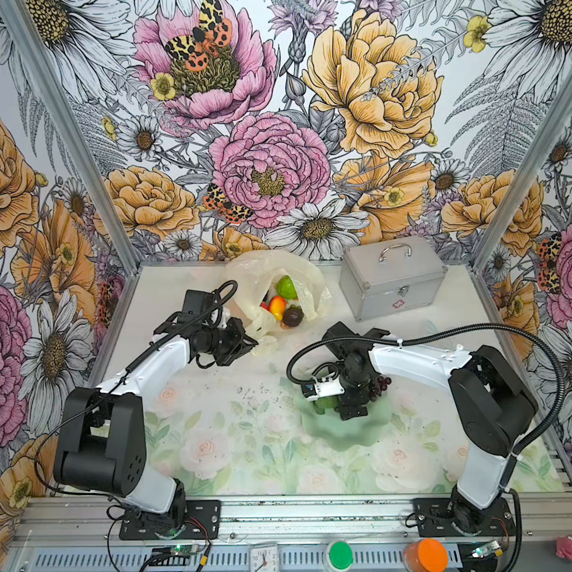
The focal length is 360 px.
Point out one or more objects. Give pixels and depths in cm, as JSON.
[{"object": "aluminium front rail", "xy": [263, 520], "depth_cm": 76.4}]
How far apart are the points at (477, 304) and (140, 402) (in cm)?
105.0
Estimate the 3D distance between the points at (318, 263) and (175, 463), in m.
0.778
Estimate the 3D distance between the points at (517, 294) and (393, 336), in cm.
64.2
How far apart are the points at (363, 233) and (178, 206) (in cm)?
59.5
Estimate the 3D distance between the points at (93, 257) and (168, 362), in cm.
64.6
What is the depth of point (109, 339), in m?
1.105
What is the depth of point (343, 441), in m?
0.815
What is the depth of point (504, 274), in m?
1.155
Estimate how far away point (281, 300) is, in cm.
109.7
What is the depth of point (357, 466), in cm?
81.9
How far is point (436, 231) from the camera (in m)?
1.204
